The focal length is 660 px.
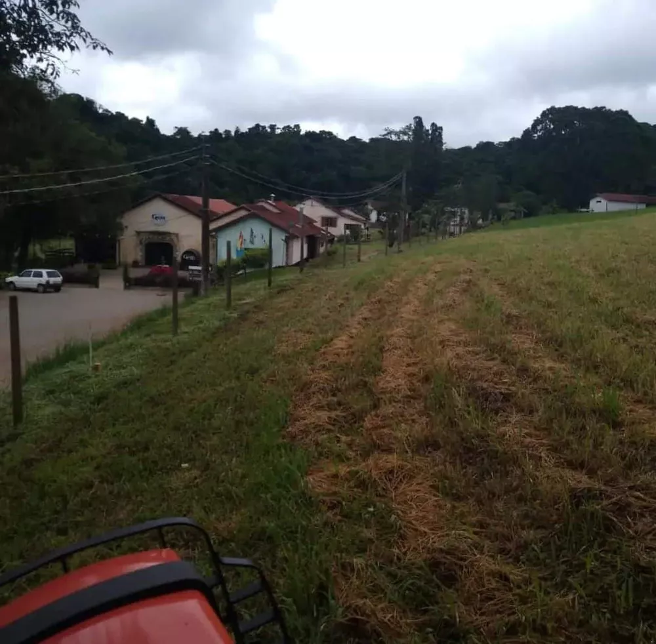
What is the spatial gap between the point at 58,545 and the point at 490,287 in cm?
723

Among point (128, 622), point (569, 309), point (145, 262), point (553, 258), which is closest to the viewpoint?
point (128, 622)

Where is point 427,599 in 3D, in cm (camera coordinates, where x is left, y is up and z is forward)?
(-44, -121, 288)

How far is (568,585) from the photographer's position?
2805 millimetres

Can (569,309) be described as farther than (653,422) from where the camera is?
Yes

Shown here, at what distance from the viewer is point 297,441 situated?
4621 mm

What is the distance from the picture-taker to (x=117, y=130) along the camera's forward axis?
50406 millimetres

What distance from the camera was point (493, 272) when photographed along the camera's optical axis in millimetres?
11422

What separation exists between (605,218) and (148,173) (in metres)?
35.1

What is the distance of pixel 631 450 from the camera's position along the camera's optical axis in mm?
3600

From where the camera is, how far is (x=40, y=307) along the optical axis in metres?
24.7

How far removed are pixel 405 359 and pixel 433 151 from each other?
65.6 metres

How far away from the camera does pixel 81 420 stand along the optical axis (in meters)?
6.09

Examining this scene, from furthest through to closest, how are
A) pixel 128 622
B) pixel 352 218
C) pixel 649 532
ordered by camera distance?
1. pixel 352 218
2. pixel 649 532
3. pixel 128 622

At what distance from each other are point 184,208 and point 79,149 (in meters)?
7.30

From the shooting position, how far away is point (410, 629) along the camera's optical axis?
107 inches

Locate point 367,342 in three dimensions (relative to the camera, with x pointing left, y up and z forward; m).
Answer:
(-0.41, -0.21, 6.82)

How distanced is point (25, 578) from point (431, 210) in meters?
57.1

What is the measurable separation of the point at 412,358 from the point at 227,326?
4.93 metres

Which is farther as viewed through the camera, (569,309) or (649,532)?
(569,309)

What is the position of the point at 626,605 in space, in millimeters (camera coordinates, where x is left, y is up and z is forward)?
(-1200, -1140, 2646)

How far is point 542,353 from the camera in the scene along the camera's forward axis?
549cm

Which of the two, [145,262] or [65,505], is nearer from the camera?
[65,505]
